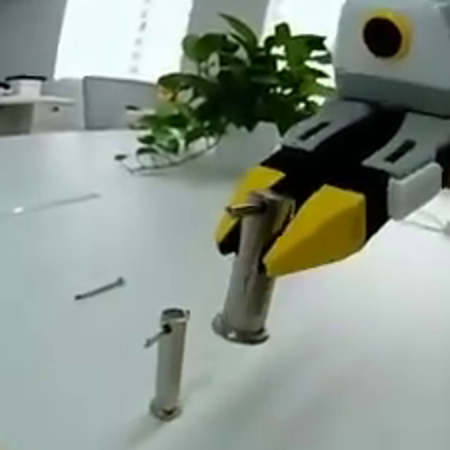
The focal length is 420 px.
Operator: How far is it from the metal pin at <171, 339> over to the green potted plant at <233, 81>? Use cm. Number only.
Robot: 76.1
